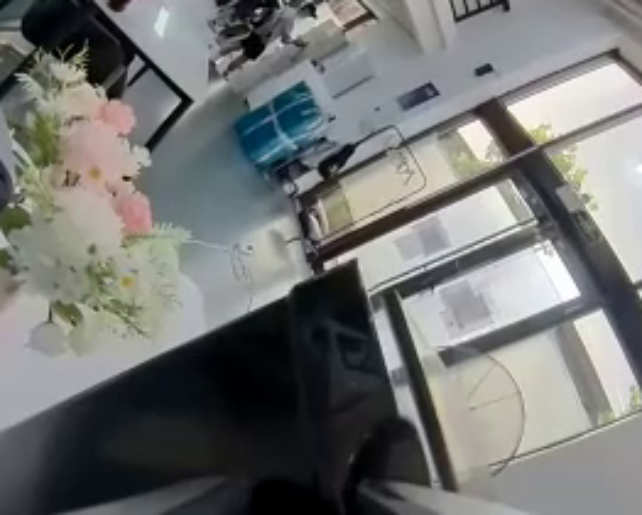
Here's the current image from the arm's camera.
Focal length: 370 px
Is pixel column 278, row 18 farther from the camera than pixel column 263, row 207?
Yes

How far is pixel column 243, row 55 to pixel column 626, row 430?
587 cm

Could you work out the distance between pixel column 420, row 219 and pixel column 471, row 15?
295 cm

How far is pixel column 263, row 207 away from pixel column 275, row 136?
78 cm

